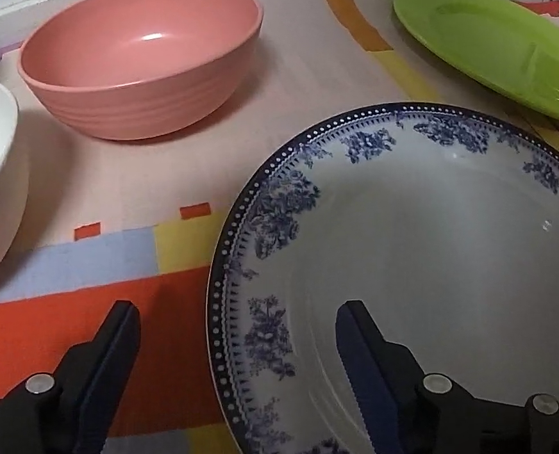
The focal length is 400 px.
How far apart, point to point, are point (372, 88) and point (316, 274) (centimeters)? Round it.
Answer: Straight line: 14 centimeters.
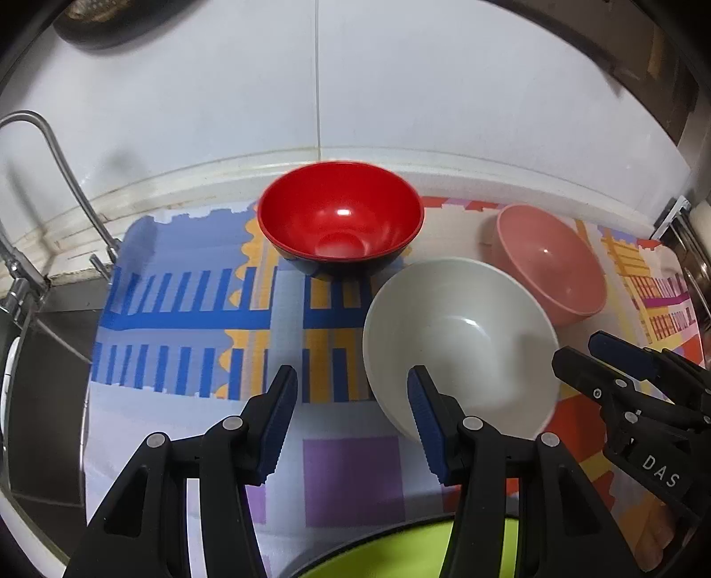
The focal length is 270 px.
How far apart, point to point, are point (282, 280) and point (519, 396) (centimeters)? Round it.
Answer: Straight line: 20 centimeters.
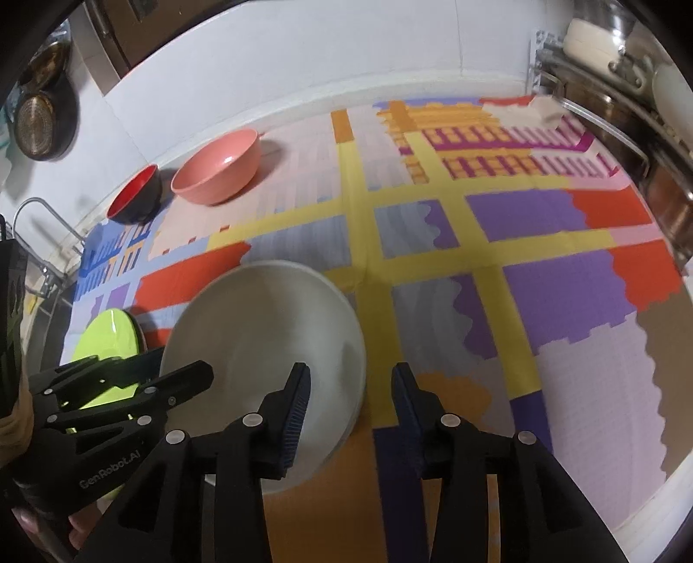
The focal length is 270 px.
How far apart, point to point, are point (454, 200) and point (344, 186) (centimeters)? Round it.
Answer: Straight line: 11 centimeters.
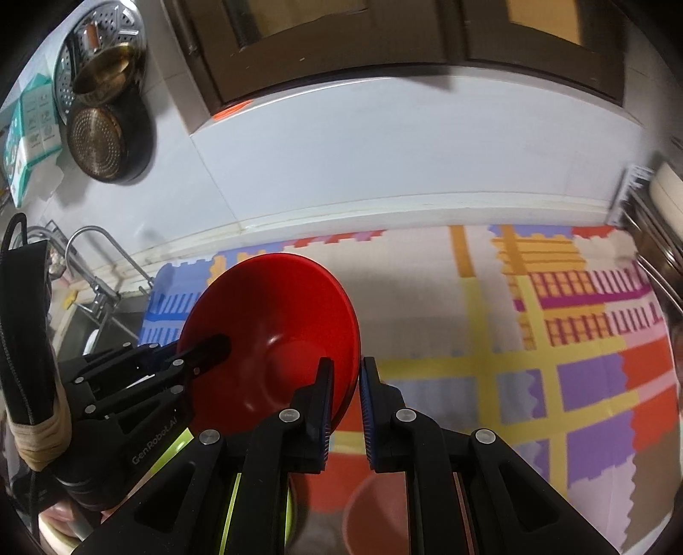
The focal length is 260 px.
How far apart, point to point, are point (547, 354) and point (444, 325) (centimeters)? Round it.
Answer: Straight line: 14 centimeters.
